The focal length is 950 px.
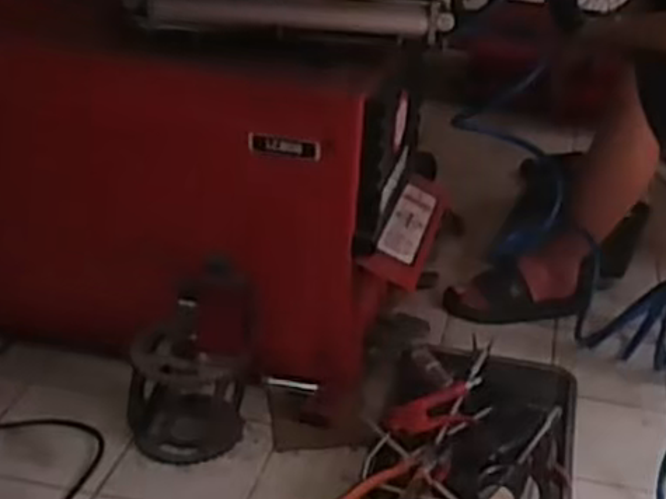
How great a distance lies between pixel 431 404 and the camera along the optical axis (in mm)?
1381

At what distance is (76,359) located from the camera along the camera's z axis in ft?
5.35

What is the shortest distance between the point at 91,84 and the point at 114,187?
0.554ft

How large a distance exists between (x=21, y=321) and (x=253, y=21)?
2.293 feet

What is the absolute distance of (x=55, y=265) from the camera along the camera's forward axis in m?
1.64

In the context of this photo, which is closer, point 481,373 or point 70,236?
point 481,373

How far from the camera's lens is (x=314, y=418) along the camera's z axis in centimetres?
146.3

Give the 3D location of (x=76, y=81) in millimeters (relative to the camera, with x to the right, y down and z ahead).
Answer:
(-394, -263, 1533)

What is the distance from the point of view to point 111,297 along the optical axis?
163.7 centimetres

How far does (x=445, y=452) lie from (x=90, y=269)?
680 millimetres

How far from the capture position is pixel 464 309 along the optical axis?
1751 mm

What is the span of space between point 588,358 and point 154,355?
2.380 ft

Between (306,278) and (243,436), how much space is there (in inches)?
9.81

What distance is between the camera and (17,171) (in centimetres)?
159.8

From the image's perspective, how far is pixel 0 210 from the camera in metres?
1.61

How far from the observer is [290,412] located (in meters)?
1.48

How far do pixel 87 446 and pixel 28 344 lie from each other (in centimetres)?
29.5

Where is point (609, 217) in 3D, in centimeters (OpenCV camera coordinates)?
(48.8, -5.5, 162.3)

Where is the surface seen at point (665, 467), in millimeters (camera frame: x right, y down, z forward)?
(489, 321, 1357)
